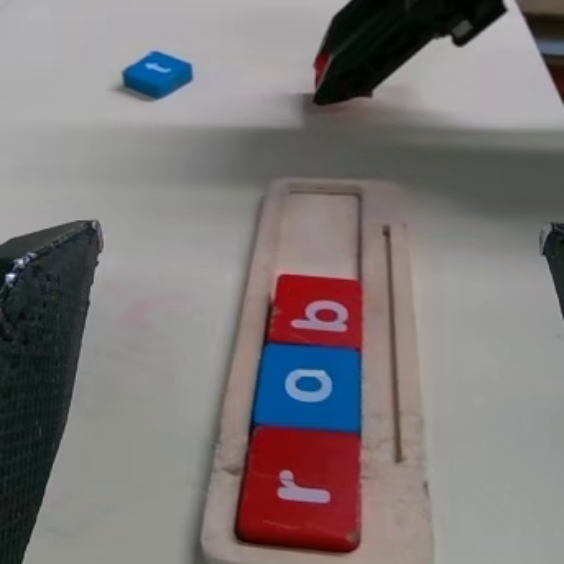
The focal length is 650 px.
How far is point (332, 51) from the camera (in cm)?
33.1
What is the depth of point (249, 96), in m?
0.37
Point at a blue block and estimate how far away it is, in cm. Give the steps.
Position in the image: (308, 388)
Edge pixels: (259, 384), (359, 391)
Size in pixels = √((359 − 259)² + (391 − 384)²) = 100 px
True size ≈ 3.0 cm
Distance = focal length × true size ÷ size in pixels = 650 × 3.0 ÷ 100 = 19.5 cm
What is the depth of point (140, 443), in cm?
19.8
